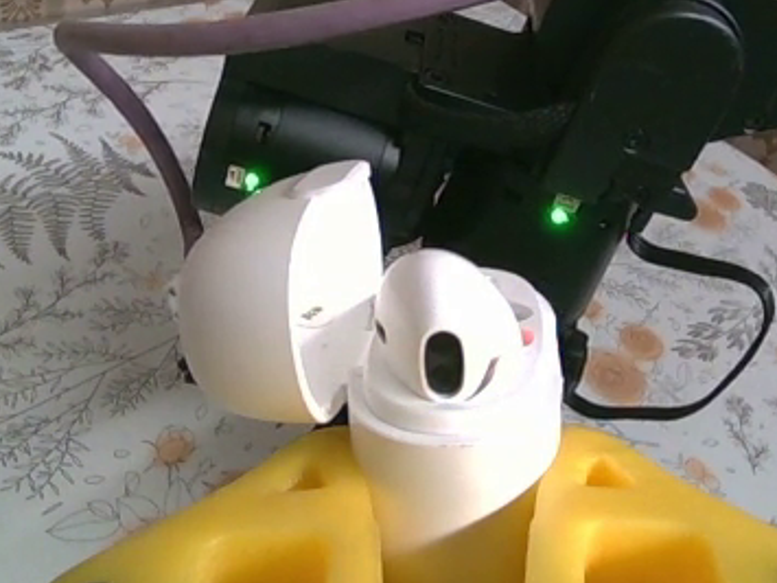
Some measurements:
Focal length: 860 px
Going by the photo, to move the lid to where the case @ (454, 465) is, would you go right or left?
Right.
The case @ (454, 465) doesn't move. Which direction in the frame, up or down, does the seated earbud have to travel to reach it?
Down.
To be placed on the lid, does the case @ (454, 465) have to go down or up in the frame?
Up.
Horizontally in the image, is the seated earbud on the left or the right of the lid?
Right.
